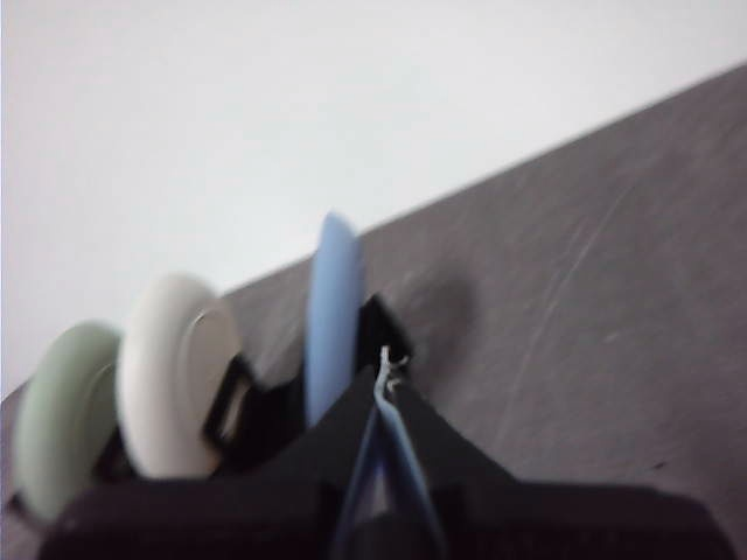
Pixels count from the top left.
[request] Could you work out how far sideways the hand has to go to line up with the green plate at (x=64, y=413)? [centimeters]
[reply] With respect to the gripper tips, the lateral displacement of the green plate at (x=64, y=413) is 27.2 centimeters left.
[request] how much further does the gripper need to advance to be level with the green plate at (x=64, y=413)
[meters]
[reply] In the gripper's forward direction, the gap from the tips to the green plate at (x=64, y=413) measures 0.266 meters.
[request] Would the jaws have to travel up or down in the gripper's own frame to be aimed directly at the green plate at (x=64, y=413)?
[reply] To aim directly at the green plate at (x=64, y=413), the end effector must shift, in its own frame, down.
